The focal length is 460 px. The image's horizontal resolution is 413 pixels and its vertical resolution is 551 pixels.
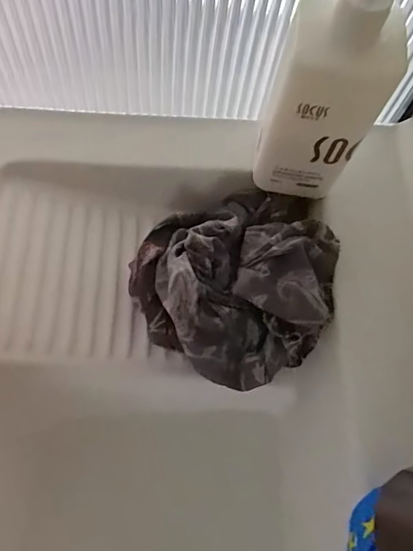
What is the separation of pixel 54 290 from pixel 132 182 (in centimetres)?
13.6

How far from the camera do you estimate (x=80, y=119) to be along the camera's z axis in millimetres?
481

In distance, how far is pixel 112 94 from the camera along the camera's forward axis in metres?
0.581

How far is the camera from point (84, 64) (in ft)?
1.807

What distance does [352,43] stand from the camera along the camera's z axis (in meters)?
0.310

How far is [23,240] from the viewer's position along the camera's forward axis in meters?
0.443

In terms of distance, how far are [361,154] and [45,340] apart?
1.301 feet

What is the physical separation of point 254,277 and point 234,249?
4.2 centimetres

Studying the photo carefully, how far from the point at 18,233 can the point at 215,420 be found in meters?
0.287

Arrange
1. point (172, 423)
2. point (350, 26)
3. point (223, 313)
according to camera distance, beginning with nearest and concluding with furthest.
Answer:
1. point (350, 26)
2. point (223, 313)
3. point (172, 423)

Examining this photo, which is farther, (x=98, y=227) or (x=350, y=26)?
(x=98, y=227)

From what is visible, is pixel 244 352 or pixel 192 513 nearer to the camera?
pixel 244 352

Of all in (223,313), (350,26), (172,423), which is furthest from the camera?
(172,423)

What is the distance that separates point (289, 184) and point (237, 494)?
1.059 ft

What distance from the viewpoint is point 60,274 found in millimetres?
450

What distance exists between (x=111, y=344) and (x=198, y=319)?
0.309 feet

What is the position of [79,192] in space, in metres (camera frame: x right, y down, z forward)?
(-0.133, -0.087, 0.474)

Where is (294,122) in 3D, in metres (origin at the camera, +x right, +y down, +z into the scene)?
(0.069, -0.121, 0.363)

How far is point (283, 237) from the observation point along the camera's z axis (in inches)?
16.73

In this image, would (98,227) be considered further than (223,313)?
Yes

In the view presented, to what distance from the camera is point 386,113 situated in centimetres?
50.7

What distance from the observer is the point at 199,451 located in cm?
51.0

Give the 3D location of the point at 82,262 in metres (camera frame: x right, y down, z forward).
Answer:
(-0.125, -0.014, 0.462)
